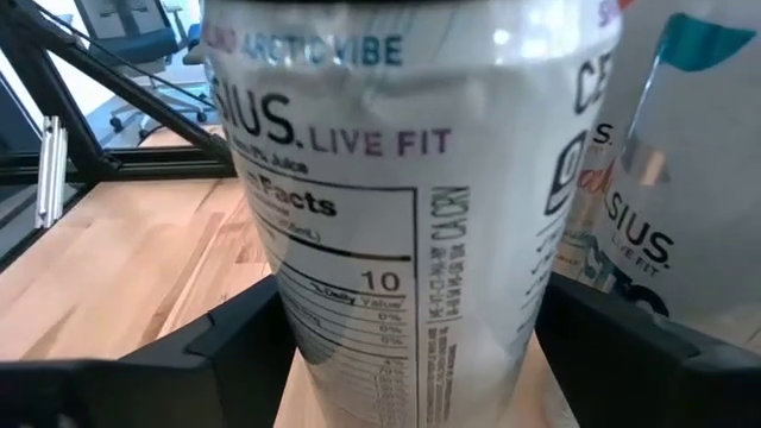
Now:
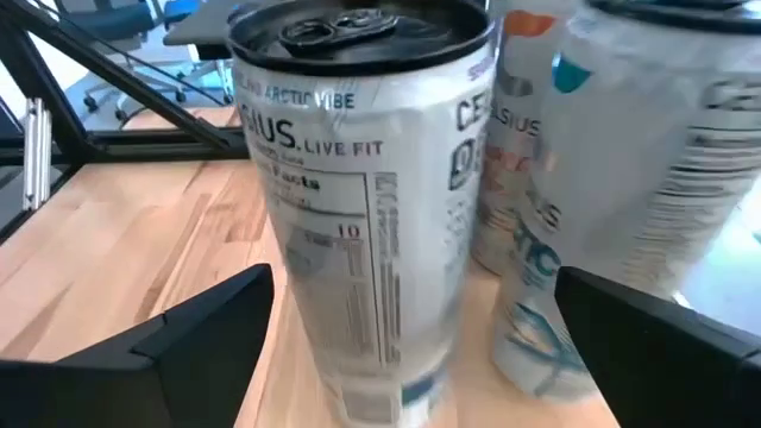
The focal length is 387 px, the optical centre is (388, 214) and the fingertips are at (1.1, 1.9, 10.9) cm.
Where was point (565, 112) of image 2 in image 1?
[688, 99]
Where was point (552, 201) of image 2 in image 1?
[657, 227]
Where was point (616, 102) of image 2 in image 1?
out of view
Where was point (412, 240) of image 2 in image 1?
[481, 295]
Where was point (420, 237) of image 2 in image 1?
[495, 289]
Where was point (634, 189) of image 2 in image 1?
out of view
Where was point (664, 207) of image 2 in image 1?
out of view
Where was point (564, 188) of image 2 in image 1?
[676, 208]
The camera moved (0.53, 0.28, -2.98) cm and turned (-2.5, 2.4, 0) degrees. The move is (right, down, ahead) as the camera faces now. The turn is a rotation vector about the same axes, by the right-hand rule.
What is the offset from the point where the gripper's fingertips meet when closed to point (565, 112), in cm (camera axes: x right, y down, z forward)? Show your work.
In image 1: (688, 99)
Lens distortion: small
With the camera's turn undone = (688, 99) rotated by (2.5, -2.4, 0) degrees = (667, 84)
Disparity in x = 667 - 565 = 102 px
Pixels from centre = 667 - 388 = 279 px
Depth = (focal length * move right - pixels from centre * move ahead) / disparity = (387 * 0.53 - 279 * (-2.98)) / 102 = (205.11 - (-831.42)) / 102 = 1036.53 / 102 = 10.2 cm
Right of the camera = (x - centre x) * depth / focal length = (565 - 388) * 10.2 / 387 = 4.7 cm
Down from the camera = (y - centre y) * depth / focal length = (112 - 214) * 10.2 / 387 = -2.7 cm
From the fingertips = (right, down, depth) - fingertips = (4.7, -2.7, 10.2) - (1.1, 1.9, 10.9) = (3.6, -4.6, -0.7) cm
Between the fingers? no
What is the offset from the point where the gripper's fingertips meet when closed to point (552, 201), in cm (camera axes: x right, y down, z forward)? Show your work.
In image 1: (657, 227)
Lens distortion: small
With the camera's turn undone = (657, 227) rotated by (2.5, -2.4, 0) degrees = (633, 210)
Disparity in x = 633 - 552 = 81 px
Pixels from centre = 633 - 388 = 245 px
Depth = (focal length * move right - pixels from centre * move ahead) / disparity = (387 * 0.53 - 245 * (-2.98)) / 81 = (205.11 - (-730.1)) / 81 = 935.21 / 81 = 11.5 cm
Right of the camera = (x - centre x) * depth / focal length = (552 - 388) * 11.5 / 387 = 4.9 cm
Down from the camera = (y - centre y) * depth / focal length = (201 - 214) * 11.5 / 387 = -0.4 cm
From the fingertips = (right, down, depth) - fingertips = (4.9, -0.4, 11.5) - (1.1, 1.9, 10.9) = (3.8, -2.3, 0.6) cm
Between the fingers? no
